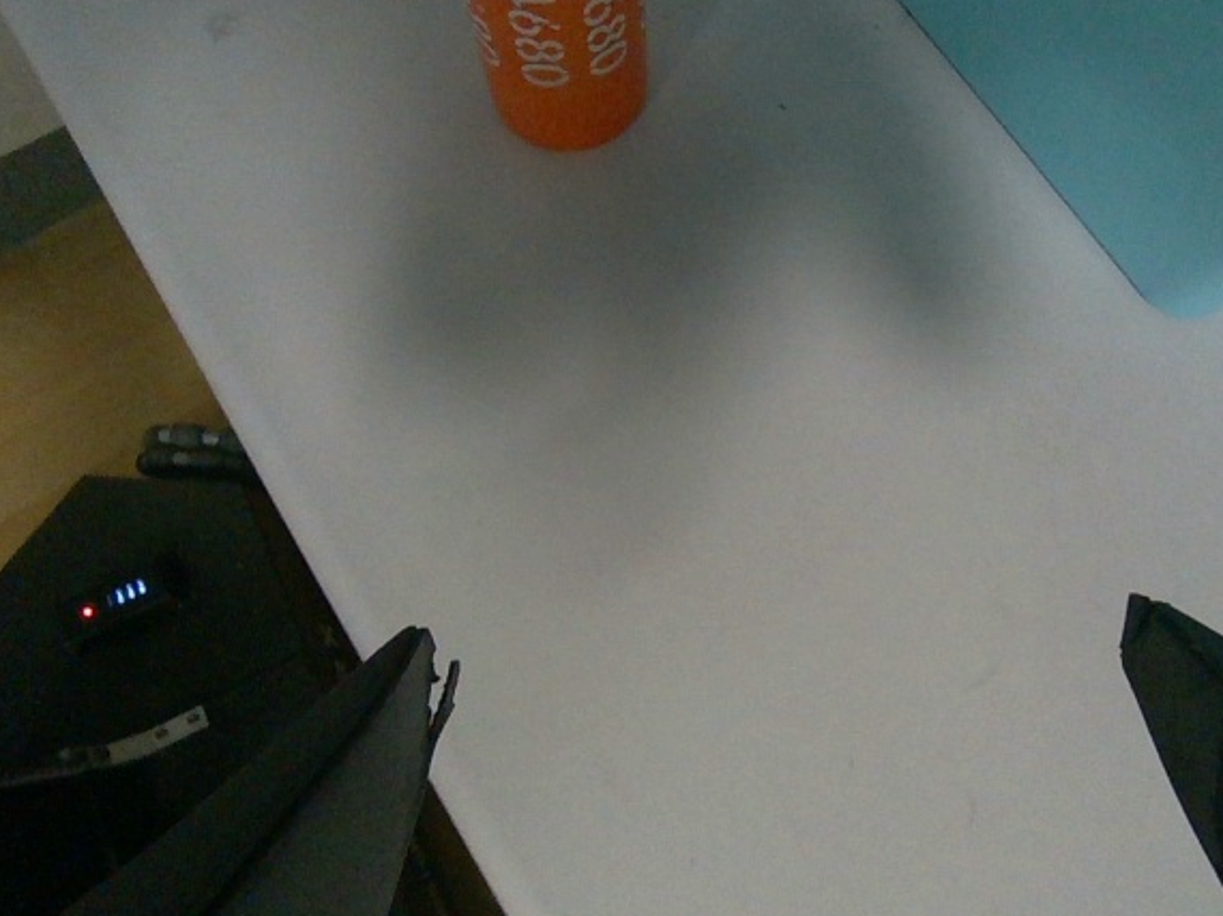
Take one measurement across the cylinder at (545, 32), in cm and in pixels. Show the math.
True span ≈ 4.2 cm
Opposite edges: (474, 36), (643, 27)
Span in the image = sqrt((643 - 474)^2 + (36 - 27)^2) = 169 px
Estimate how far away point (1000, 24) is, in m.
0.220
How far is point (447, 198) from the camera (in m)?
0.244
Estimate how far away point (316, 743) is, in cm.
7.7
